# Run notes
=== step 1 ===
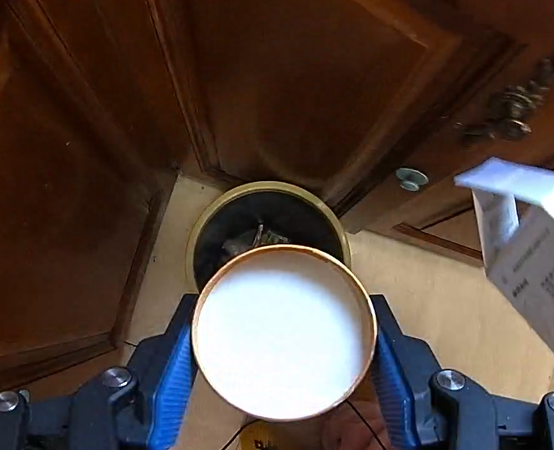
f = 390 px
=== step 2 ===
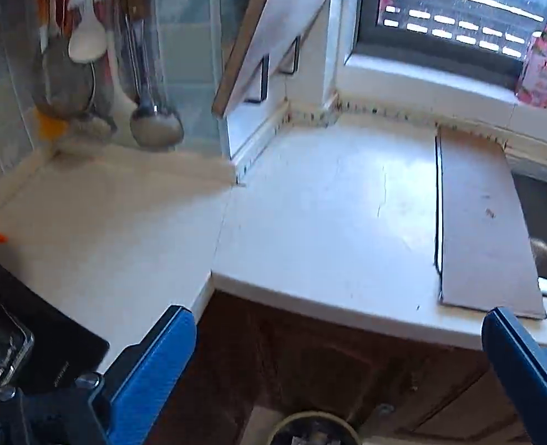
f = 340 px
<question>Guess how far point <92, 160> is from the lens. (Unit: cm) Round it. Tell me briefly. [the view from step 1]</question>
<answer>Point <92, 160> appears at a camera distance of 38 cm.</answer>
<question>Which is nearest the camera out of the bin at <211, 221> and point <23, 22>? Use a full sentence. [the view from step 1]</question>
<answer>When the bin at <211, 221> and point <23, 22> are compared by distance to the camera, the closer is point <23, 22>.</answer>
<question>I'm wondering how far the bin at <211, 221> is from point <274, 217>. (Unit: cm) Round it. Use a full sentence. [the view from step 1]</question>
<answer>The bin at <211, 221> lies at a distance from point <274, 217> of about 15 cm.</answer>
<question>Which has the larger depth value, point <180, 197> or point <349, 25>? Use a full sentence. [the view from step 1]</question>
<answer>Between point <349, 25> and point <180, 197>, the one that lies farther from the camera is point <180, 197>.</answer>
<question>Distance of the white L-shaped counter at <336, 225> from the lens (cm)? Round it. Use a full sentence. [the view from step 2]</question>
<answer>The white L-shaped counter at <336, 225> appears at a camera distance of 51 cm.</answer>
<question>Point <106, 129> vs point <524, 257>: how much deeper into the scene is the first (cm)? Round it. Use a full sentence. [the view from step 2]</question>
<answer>With point <524, 257> set to zero depth, point <106, 129> sits at 17 cm.</answer>
